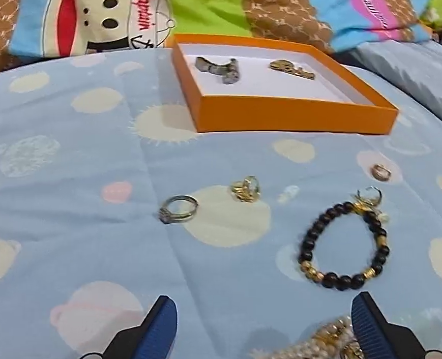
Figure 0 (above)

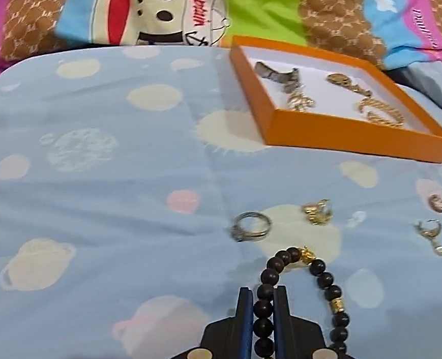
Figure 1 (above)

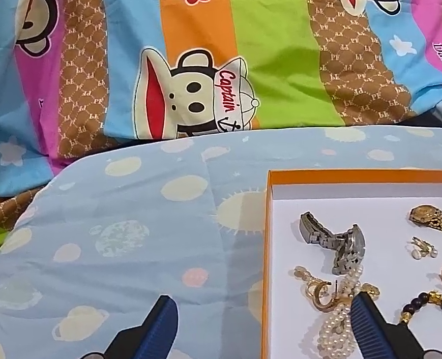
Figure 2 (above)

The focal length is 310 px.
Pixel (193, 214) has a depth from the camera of 28.7 centimetres.
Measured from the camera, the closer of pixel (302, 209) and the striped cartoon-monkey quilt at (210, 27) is pixel (302, 209).
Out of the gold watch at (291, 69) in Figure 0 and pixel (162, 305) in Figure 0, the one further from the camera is the gold watch at (291, 69) in Figure 0.
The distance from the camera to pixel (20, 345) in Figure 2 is 16.9 centimetres.
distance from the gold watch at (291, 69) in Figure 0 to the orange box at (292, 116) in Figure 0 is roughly 16.7 centimetres
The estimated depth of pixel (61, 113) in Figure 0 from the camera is 25.3 centimetres.
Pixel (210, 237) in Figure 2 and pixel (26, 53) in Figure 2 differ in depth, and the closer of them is pixel (210, 237) in Figure 2.
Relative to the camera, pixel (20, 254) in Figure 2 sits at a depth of 26.0 centimetres.
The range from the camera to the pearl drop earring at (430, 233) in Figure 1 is 18.9 centimetres.
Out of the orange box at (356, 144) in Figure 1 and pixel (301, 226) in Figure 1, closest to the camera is pixel (301, 226) in Figure 1.
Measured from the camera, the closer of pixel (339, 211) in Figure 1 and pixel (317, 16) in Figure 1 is pixel (339, 211) in Figure 1.
